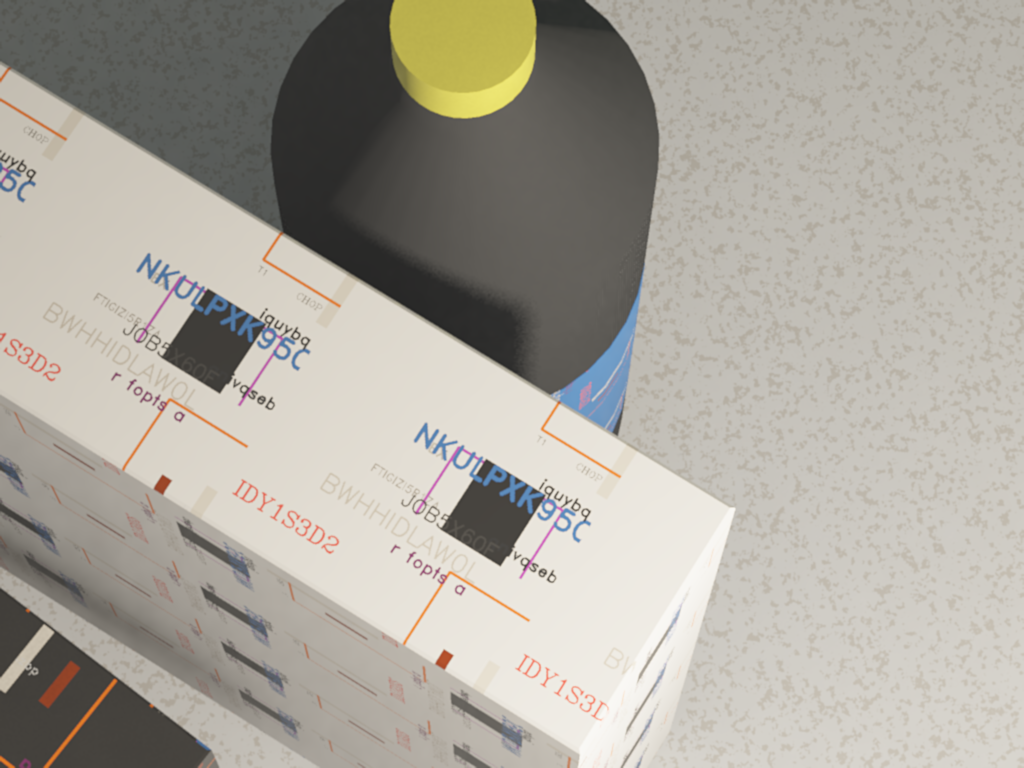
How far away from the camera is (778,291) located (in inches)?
42.55

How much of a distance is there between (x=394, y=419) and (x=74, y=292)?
0.07 meters

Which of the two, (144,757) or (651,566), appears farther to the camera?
(144,757)

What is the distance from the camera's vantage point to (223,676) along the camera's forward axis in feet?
3.23

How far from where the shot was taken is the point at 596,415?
38.37 inches

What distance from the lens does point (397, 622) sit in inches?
30.06

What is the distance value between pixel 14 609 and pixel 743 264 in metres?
0.24

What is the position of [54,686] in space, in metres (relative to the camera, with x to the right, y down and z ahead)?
(-0.119, 0.079, 0.977)

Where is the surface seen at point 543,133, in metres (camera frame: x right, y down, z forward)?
(0.007, -0.054, 0.802)

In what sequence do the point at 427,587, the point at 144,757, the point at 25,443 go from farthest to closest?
the point at 144,757, the point at 25,443, the point at 427,587

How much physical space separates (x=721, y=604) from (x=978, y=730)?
8.0cm

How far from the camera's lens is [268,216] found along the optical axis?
108.5 cm

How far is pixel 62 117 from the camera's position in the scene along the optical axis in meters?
0.79

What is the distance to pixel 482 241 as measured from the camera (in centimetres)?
81.6

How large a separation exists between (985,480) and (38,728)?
28.1 cm

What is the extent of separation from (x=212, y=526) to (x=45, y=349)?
51 mm

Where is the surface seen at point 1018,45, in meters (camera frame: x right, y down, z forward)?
(0.149, -0.099, 1.100)

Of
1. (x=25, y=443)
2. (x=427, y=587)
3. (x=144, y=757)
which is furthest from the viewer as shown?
(x=144, y=757)

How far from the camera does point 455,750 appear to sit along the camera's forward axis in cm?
85.7

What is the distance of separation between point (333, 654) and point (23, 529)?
148 millimetres

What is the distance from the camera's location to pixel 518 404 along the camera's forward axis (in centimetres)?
77.5
